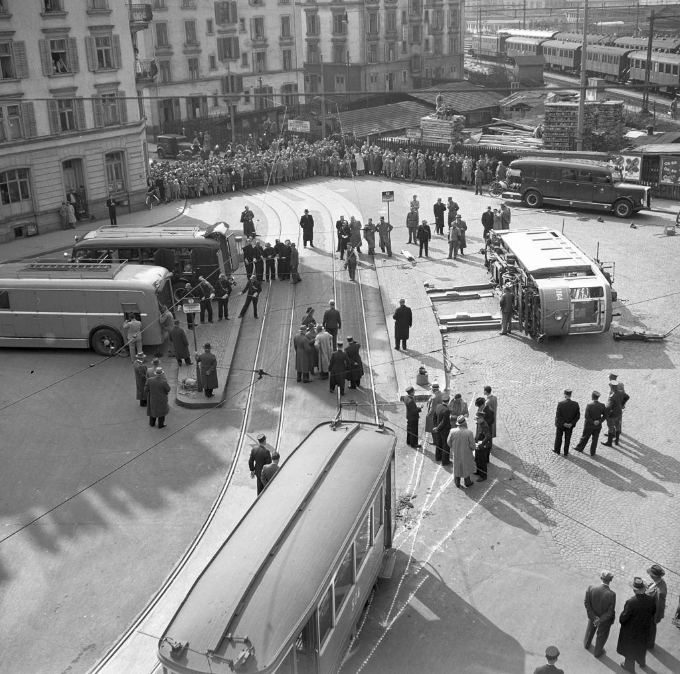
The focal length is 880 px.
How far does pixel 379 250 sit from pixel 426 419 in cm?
1531

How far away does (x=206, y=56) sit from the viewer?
66562 mm

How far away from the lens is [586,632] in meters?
11.5

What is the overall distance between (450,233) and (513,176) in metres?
8.74

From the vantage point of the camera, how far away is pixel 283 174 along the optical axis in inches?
1762

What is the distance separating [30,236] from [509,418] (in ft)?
83.7

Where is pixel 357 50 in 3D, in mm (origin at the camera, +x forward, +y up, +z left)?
(76938, 25022, -1535)

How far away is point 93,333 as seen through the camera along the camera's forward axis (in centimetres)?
2216

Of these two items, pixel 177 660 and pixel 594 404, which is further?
pixel 594 404

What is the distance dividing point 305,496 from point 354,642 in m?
2.12

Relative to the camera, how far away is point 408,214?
32.0m

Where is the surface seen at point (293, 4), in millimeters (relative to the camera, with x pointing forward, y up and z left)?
(69812, 26331, 3705)

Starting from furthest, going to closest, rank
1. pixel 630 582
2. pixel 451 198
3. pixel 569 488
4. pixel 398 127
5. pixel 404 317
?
pixel 398 127
pixel 451 198
pixel 404 317
pixel 569 488
pixel 630 582

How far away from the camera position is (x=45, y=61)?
35.7 m

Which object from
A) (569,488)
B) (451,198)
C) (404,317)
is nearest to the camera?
(569,488)

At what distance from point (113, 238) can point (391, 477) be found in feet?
52.9

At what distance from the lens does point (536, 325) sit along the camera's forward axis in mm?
22125

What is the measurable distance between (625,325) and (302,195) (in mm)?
21625

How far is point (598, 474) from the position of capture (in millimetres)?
15734

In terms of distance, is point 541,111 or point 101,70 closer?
point 101,70

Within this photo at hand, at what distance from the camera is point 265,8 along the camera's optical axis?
68312mm

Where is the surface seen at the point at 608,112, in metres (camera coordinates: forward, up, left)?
(47.41, 12.06, -14.44)

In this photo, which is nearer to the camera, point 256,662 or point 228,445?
point 256,662
